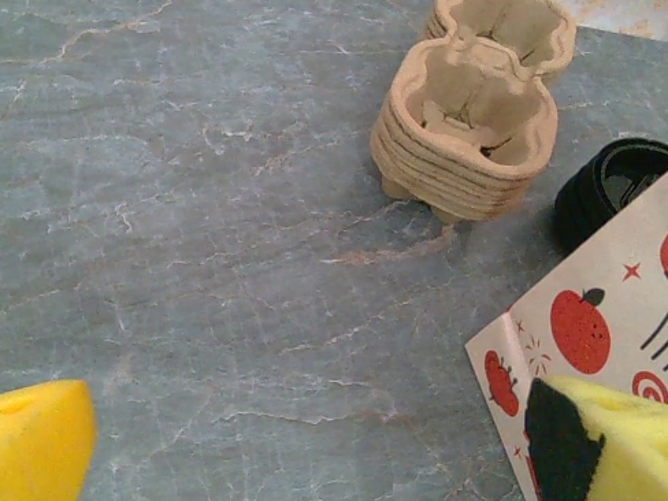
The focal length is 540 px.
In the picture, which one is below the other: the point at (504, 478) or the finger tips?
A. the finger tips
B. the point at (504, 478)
B
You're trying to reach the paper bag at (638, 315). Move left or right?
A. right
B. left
A
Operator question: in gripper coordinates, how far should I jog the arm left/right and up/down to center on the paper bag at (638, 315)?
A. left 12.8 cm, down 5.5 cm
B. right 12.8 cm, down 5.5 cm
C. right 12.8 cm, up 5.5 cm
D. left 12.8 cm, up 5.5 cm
B
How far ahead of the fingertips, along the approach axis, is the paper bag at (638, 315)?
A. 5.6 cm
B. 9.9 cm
B
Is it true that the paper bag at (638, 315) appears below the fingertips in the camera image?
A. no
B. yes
A
